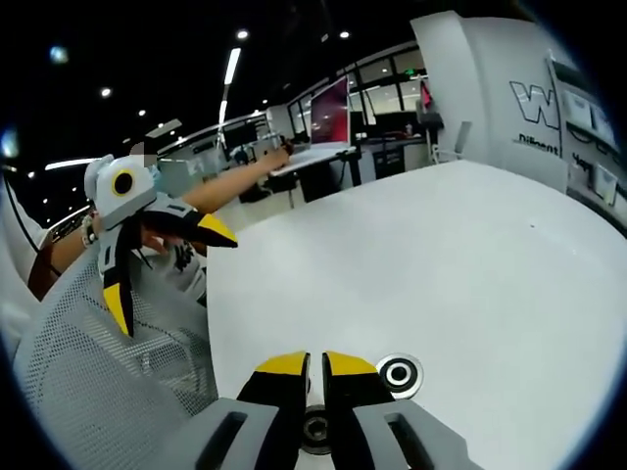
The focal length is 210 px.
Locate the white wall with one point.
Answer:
(529, 98)

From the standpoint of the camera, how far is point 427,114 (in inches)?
63.05

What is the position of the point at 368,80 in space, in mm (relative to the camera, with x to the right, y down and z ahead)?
(885, -2848, 2540)

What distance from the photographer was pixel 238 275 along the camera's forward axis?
1.062ft

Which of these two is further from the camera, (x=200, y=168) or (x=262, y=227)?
(x=200, y=168)

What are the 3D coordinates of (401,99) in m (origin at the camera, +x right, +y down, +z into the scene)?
(1.244, -2.208, 2.256)

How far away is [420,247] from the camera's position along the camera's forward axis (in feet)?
0.934

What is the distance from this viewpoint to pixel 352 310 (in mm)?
219

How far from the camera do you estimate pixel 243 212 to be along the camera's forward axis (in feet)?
9.076

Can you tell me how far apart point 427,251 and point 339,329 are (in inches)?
6.91

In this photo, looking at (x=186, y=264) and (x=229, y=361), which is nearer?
(x=229, y=361)

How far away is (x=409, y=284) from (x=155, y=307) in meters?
0.314

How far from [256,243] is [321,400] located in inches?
12.86

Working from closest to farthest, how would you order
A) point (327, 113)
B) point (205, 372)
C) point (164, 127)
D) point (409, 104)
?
1. point (205, 372)
2. point (327, 113)
3. point (409, 104)
4. point (164, 127)

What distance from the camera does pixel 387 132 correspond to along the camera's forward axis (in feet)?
6.629

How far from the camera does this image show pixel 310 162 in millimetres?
542

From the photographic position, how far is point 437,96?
1.415 meters

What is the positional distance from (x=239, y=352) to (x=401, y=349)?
6.61 inches
